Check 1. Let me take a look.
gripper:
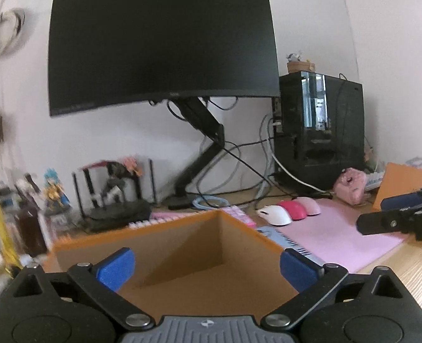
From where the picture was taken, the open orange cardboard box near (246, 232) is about 327mm away.
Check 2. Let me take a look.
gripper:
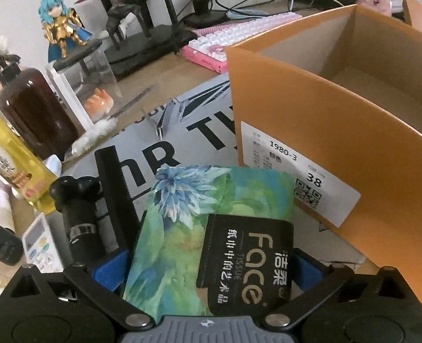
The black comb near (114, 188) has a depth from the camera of 222mm.
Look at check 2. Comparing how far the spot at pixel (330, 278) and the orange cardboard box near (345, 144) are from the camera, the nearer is the spot at pixel (330, 278).
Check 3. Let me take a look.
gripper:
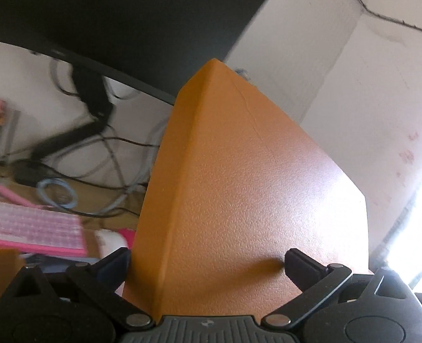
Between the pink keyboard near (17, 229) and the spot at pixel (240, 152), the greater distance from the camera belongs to the pink keyboard near (17, 229).
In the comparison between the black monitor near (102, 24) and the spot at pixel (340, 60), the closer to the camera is the black monitor near (102, 24).
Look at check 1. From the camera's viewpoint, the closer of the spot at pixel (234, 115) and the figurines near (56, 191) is the figurines near (56, 191).
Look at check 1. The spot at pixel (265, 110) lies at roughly 873mm from the camera.
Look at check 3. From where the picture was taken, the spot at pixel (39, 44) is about 242mm away.
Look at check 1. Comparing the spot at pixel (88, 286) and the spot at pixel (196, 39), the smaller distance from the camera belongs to the spot at pixel (88, 286).
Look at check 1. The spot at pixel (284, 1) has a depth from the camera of 823mm.
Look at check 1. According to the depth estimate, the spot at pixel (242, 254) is 346mm from the camera.
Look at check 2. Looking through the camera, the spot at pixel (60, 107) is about 249mm away.
